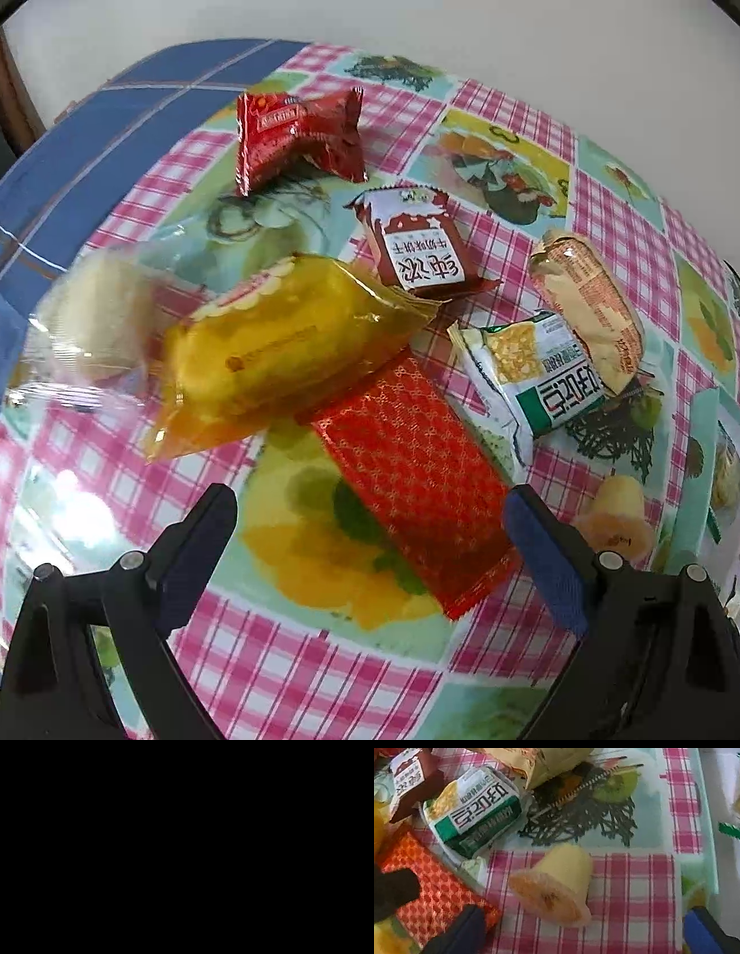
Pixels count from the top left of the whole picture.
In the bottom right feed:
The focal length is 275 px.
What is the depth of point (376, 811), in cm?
17.0
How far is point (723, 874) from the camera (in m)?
0.152
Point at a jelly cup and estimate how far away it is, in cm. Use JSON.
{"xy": [554, 887], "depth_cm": 12.8}
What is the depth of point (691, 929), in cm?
10.0
